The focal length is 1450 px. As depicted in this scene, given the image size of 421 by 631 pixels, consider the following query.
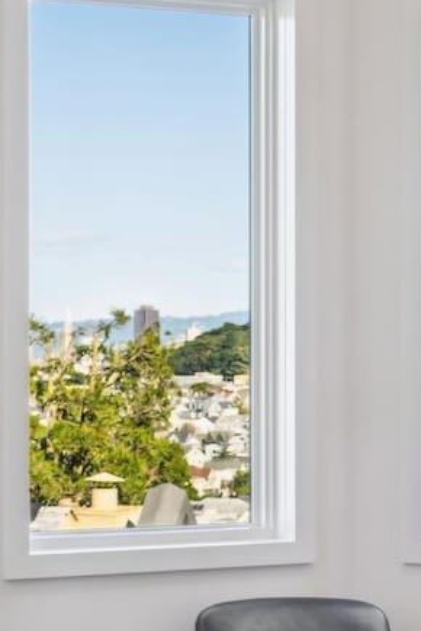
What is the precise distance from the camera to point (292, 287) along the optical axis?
12.1 ft

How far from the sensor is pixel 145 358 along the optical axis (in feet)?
12.2

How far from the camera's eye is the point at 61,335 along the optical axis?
3.63m

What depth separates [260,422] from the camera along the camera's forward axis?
3771 mm

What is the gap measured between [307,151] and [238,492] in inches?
35.2

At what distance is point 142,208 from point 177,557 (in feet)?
2.91

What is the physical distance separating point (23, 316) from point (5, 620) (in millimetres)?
718

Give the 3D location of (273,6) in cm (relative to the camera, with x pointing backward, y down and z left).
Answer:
(-374, -79, -16)

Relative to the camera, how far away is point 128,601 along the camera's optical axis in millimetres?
3507

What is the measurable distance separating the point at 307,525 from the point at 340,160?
933mm

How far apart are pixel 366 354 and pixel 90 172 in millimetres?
835

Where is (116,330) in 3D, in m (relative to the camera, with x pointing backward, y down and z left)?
(-3.69, 0.04, 0.24)

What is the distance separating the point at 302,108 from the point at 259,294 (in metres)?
0.49

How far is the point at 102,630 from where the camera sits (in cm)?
349

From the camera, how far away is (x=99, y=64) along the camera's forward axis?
12.1 feet

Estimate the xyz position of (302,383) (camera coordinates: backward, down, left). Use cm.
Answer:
(-366, 17, -23)

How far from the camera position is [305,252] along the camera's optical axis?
3.67 meters

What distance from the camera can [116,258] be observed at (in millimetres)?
3692
